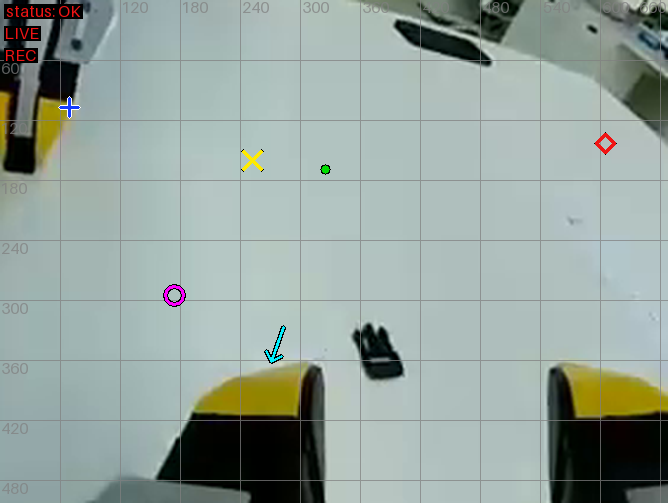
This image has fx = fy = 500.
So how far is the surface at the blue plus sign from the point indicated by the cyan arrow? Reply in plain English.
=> I get 172 mm.
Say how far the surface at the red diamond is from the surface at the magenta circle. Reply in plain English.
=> ~658 mm
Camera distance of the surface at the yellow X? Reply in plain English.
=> Somewhere near 338 mm.
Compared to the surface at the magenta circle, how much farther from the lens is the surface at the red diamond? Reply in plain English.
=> It's 411 mm farther away.
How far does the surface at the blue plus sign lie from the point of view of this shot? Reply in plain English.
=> Around 244 mm.
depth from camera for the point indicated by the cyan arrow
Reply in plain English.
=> I'd say 237 mm.
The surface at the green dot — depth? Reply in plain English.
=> Estimated at 361 mm.
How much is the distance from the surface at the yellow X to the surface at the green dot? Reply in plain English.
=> About 56 mm.
